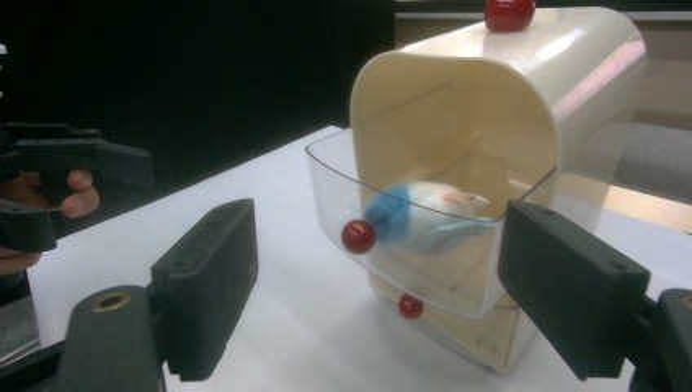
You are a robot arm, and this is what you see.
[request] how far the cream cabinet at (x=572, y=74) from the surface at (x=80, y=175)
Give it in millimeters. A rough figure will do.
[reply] 305 mm
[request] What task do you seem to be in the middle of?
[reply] Handling a soft item in a drawer
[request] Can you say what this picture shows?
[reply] A small cream cabinet with red knobs stands on a white table, with its clear drawer pulled open and a blue-and-white soft item inside.
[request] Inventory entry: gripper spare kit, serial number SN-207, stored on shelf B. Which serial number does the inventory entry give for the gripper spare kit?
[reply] The serial number given is SN-207.
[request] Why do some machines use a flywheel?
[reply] A flywheel stores rotational energy and helps keep the machine's speed steady.
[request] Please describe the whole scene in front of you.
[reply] Your dark gripper fingers are in the foreground, facing a rounded cream cabinet on a white table. Its clear upper drawer is open and holds a blue-and-white soft item, while the lower drawer looks closed. At the left, a hand is beside another dark gripper, against a black background.
